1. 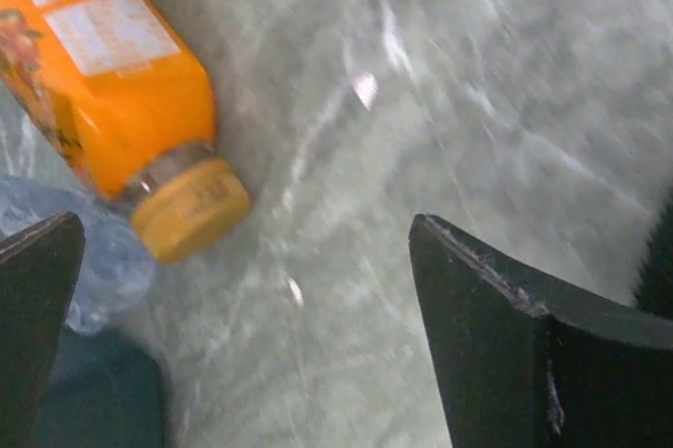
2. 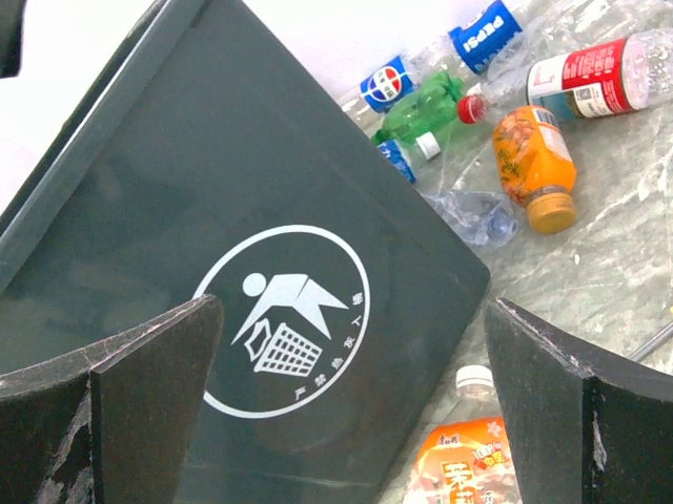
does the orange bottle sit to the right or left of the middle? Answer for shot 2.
right
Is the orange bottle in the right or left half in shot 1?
left
